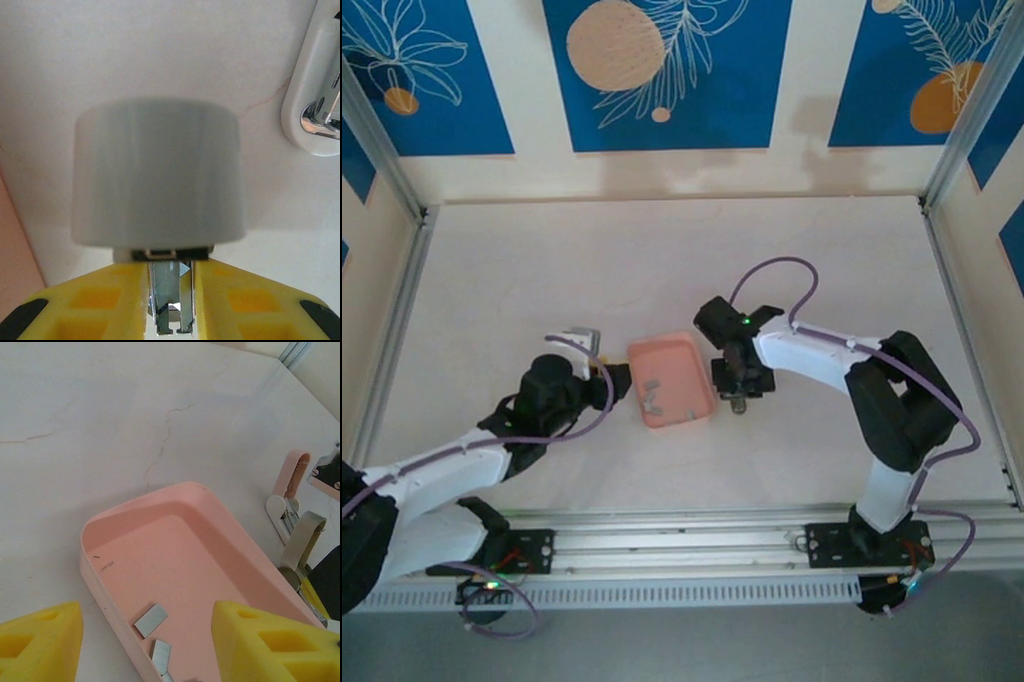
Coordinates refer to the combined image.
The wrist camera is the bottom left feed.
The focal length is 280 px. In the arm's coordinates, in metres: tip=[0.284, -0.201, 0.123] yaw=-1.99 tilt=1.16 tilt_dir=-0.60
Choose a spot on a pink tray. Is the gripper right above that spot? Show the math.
Pink tray: pixel (142, 498)
Where the gripper would land: (81, 668)
Gap right in the picture ≈ 0.024 m
Gap up in the picture ≈ 0.113 m
Picture right, in the arm's axes = (cos(yaw), sin(yaw)) = (cos(-1.99), sin(-1.99)) = (-0.407, -0.913)
Picture up, in the arm's axes = (-sin(yaw), cos(yaw)) = (0.913, -0.407)
Move = gap right * picture right + gap up * picture up = 0.024 * (-0.407, -0.913) + 0.113 * (0.913, -0.407) = (0.093, -0.068) m
Target = tip + move = (0.284, -0.201) + (0.093, -0.068) = (0.377, -0.269) m
Length of the move = sqrt(0.093^2 + (-0.068)^2) = 0.115 m
Lined up (within 0.02 m)? 0.115 >= 0.02, so no
